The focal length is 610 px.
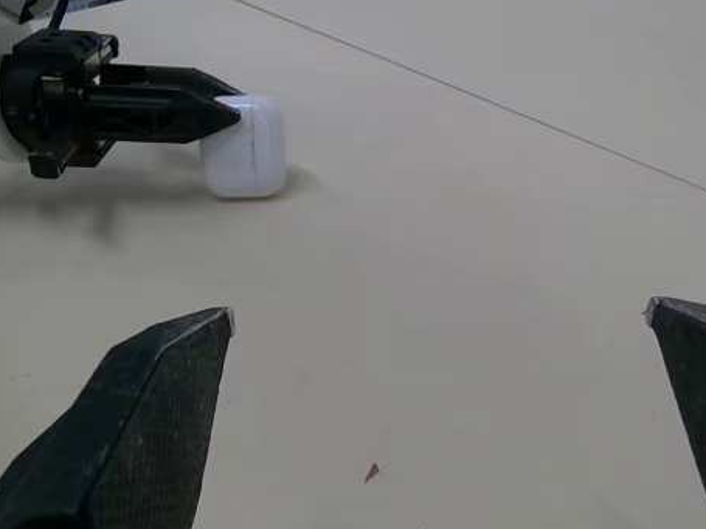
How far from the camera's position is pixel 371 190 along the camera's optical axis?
307mm

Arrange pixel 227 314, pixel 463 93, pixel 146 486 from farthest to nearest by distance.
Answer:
1. pixel 463 93
2. pixel 227 314
3. pixel 146 486

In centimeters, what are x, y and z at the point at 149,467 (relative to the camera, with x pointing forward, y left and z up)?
(7.0, 2.3, -2.3)

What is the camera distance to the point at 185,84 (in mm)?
315

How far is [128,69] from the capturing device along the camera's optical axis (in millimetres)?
317

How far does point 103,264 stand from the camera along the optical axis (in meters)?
0.277

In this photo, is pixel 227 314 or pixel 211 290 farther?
pixel 211 290

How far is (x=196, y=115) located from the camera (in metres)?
0.293

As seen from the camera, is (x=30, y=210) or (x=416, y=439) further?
(x=30, y=210)

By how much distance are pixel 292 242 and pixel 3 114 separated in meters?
0.143

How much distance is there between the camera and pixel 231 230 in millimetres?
290

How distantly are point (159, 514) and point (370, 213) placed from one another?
227mm

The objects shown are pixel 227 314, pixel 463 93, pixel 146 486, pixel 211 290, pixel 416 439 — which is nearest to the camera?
pixel 146 486

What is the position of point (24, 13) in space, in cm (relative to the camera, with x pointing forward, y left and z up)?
(26.7, 14.2, 10.8)

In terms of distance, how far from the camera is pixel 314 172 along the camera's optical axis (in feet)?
1.074

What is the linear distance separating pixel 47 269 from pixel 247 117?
115 mm

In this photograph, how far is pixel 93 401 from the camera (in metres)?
0.070

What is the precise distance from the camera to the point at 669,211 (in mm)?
262

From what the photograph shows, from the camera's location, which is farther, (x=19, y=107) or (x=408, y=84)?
(x=408, y=84)

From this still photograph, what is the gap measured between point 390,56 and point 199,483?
0.423 meters

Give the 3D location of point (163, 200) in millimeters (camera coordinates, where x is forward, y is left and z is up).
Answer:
(316, 97, 32)

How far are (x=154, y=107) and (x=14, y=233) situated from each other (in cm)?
9.3

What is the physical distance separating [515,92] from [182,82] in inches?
8.20
